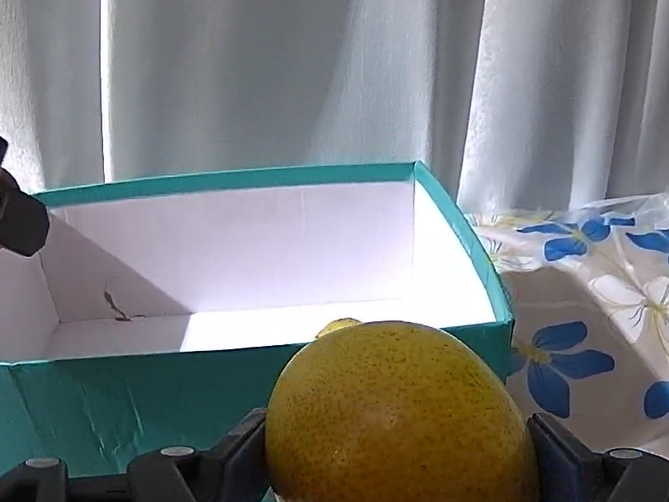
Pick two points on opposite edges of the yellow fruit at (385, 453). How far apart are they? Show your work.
Actual size ~ 5.2 cm
Opposite edges: (266, 451), (536, 456)
Size in pixels = sqrt((536 - 266)**2 + (456 - 451)**2) = 270 px
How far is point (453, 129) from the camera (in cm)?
57.4
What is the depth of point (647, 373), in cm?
38.3
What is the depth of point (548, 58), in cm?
52.8
